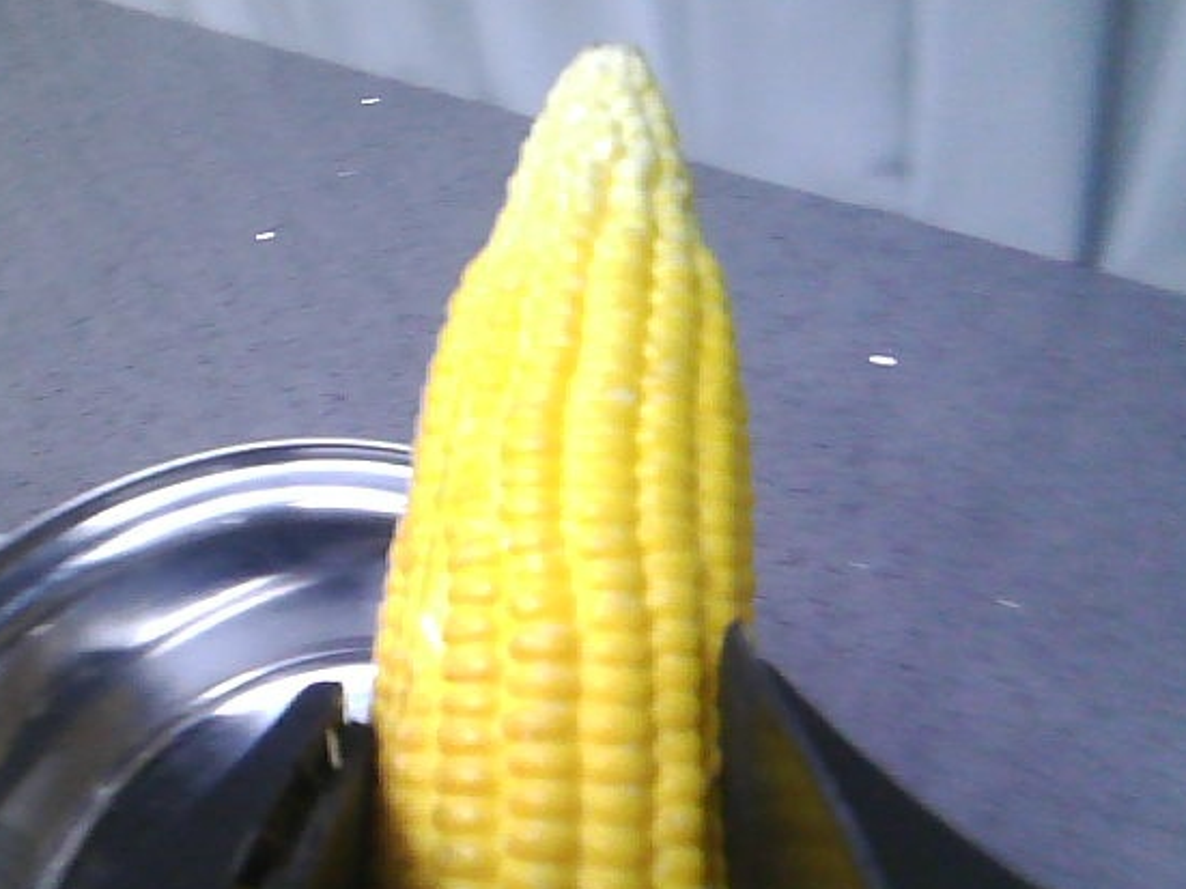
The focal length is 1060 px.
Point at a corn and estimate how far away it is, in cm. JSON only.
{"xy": [571, 577], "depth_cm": 10.1}
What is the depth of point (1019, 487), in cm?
42.9
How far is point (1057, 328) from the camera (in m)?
0.481
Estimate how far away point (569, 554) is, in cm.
10.2
